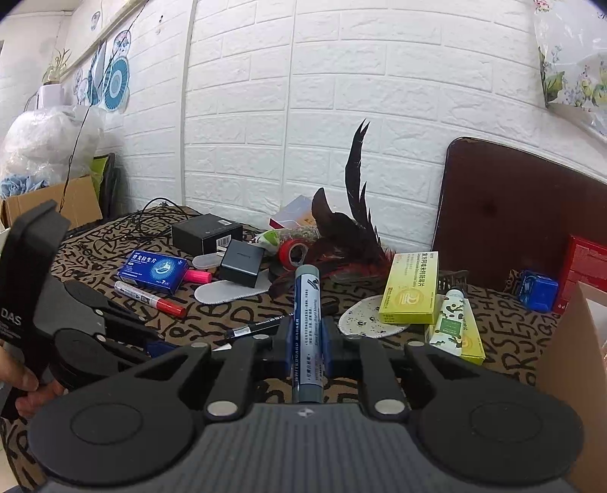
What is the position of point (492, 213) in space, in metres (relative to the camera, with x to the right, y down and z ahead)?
(0.310, -0.079, 0.396)

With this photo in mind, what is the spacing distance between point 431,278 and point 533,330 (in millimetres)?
190

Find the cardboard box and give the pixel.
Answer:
(576,371)

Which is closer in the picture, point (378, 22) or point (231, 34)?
point (378, 22)

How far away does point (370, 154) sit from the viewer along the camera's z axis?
478 millimetres

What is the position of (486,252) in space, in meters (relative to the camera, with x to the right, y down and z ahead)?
(0.310, -0.014, 0.420)

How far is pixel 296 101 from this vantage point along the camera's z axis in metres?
0.501

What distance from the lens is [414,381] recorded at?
7.4cm

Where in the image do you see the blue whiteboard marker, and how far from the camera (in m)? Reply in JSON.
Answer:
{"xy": [308, 322], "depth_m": 0.129}

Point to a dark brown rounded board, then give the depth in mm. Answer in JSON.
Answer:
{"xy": [513, 212], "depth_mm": 376}

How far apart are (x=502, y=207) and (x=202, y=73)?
72.6cm

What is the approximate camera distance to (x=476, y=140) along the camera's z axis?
14.67 inches

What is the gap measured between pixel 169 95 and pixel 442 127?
70.6cm

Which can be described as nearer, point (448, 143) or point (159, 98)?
point (448, 143)

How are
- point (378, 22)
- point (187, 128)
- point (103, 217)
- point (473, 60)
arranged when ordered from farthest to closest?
point (103, 217) → point (187, 128) → point (378, 22) → point (473, 60)

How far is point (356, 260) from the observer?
37.2 cm

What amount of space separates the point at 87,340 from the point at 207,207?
60.0cm

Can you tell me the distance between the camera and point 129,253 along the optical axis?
0.454 m

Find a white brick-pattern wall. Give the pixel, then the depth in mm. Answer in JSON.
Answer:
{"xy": [342, 113], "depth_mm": 473}

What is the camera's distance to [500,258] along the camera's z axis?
0.411 metres

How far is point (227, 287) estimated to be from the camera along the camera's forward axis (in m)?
0.385
